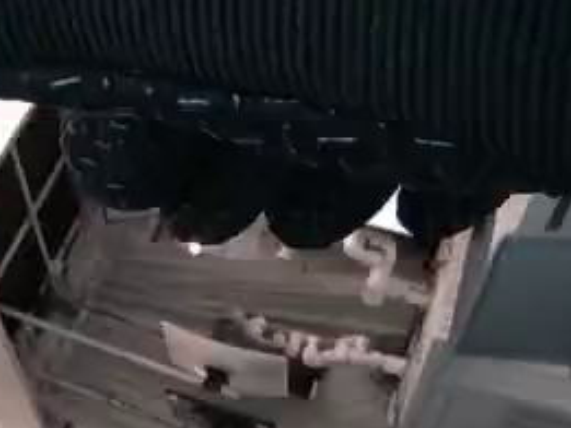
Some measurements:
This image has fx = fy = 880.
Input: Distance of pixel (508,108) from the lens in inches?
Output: 2.4
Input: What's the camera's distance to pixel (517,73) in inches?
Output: 2.4
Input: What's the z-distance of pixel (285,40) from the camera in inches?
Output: 2.6
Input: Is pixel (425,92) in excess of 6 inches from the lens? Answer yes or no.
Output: no
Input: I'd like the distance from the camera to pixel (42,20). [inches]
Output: 2.9
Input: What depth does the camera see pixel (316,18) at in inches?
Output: 2.6
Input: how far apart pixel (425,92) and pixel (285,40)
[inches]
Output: 0.4
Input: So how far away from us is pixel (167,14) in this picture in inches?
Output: 2.7
